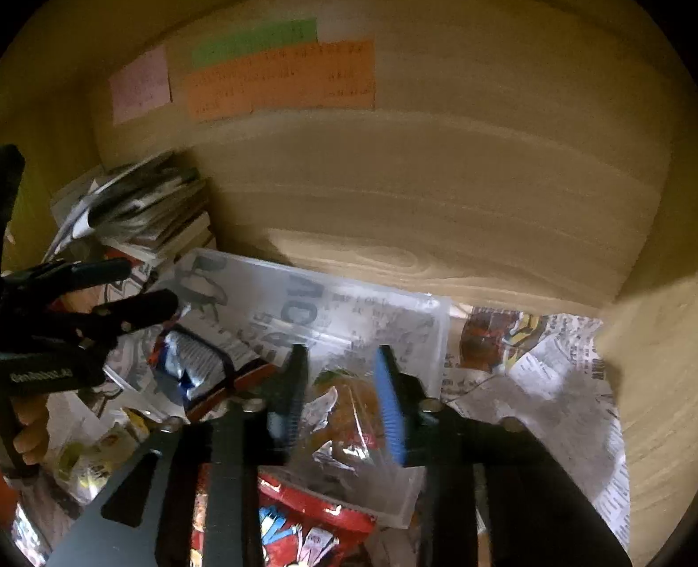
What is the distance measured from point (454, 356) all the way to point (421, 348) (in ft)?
0.113

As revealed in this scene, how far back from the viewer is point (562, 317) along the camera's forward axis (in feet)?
0.814

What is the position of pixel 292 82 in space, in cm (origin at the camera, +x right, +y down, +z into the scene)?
(-4.8, -17.9, 19.2)

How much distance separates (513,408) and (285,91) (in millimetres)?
353

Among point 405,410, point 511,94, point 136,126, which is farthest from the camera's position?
point 136,126

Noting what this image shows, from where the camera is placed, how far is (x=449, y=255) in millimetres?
264

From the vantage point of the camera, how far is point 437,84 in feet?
0.545

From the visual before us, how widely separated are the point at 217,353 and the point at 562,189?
1.058 feet

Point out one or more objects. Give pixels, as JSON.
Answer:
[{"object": "red snack bag", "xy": [302, 526]}]

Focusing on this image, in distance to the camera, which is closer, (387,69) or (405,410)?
(405,410)

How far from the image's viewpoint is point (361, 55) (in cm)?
16.4

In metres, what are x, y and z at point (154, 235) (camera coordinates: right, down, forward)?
(-0.196, -0.050, 0.224)

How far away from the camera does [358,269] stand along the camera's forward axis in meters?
0.308

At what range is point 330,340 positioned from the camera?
27.4 cm

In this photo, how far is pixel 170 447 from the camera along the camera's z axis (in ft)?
0.173

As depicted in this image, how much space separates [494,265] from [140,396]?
38.2cm

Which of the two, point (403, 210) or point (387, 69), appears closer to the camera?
point (387, 69)

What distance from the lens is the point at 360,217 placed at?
26.7 cm
